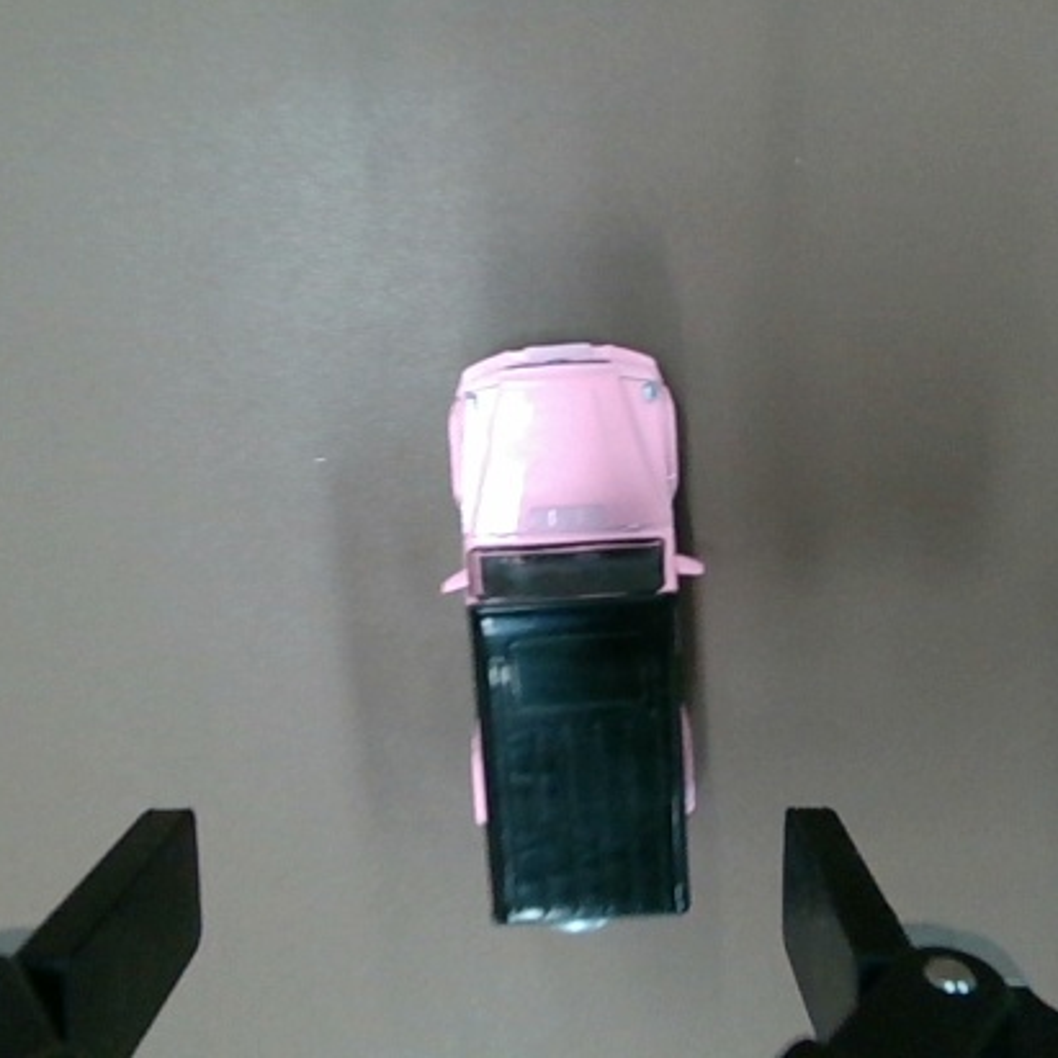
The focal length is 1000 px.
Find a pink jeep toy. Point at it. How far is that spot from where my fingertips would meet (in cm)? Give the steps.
Where the fingertips would meet: at (493, 828), depth ≈ 16.4 cm
Pink jeep toy: at (562, 428), depth ≈ 21.6 cm
Ahead = object depth - fingertip depth = 21.6 - 16.4 = 5.2 cm
Right of the fingertips ≈ 1.2 cm
Down from the fingertips ≈ -6.7 cm
Total distance = √(ahead² + right² + down²) = √(5.2² + 1.2² + (-6.7)²) = 8.6 cm
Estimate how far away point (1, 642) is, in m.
0.25
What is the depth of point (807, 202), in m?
0.24
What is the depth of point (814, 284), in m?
0.24
